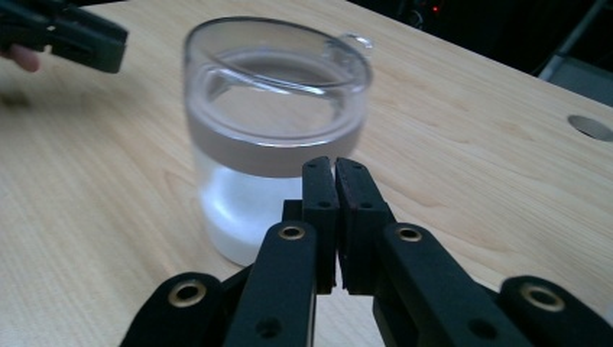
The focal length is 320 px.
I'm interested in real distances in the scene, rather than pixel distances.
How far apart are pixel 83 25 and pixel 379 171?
0.774ft

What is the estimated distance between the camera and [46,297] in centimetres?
15.0

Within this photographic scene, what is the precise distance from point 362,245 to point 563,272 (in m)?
0.199

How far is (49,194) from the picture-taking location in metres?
0.191

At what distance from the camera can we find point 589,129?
341 millimetres

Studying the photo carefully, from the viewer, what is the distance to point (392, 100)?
1.076 feet

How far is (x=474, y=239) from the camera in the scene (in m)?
0.210

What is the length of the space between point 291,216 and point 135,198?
0.492 ft

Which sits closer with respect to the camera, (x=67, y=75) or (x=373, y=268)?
(x=373, y=268)

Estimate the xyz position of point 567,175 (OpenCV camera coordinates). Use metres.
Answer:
(0.231, 0.002, 0.275)

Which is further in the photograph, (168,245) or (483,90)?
(483,90)

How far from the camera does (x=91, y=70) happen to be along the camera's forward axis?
0.294 metres

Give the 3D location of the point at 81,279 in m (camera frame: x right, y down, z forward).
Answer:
(-0.114, 0.054, 0.158)

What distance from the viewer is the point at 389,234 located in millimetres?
71

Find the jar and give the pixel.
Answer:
(279, 138)

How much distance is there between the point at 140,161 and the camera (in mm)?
221

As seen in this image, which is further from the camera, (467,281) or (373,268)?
(373,268)

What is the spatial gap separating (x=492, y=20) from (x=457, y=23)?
17.3 centimetres
